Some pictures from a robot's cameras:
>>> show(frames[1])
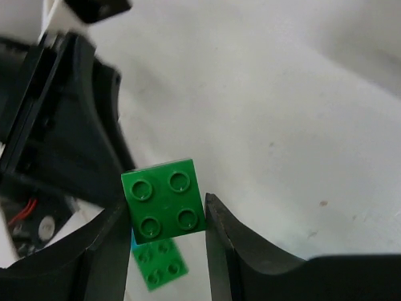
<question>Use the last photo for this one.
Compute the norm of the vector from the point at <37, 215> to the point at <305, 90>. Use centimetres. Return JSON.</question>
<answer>{"answer_cm": 36.8}</answer>
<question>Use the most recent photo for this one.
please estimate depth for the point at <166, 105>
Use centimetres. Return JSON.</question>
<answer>{"answer_cm": 37.8}</answer>
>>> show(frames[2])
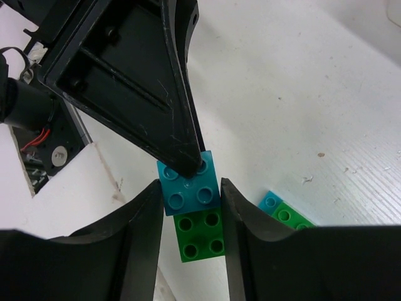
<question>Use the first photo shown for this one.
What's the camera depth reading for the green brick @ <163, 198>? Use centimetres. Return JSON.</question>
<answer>{"answer_cm": 13.5}</answer>
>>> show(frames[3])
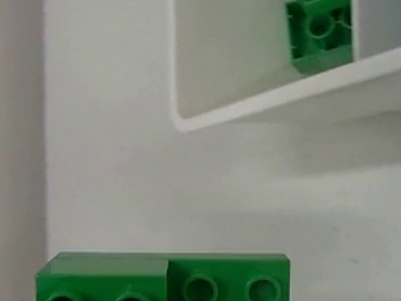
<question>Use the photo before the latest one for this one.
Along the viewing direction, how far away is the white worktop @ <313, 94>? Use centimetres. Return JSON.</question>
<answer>{"answer_cm": 24.4}</answer>
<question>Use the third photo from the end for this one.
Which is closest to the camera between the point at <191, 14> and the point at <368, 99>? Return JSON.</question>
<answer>{"answer": "point at <368, 99>"}</answer>
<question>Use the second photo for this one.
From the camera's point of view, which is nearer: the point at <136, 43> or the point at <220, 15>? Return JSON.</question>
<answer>{"answer": "point at <136, 43>"}</answer>
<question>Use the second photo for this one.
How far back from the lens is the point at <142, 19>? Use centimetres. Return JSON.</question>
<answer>{"answer_cm": 12.4}</answer>
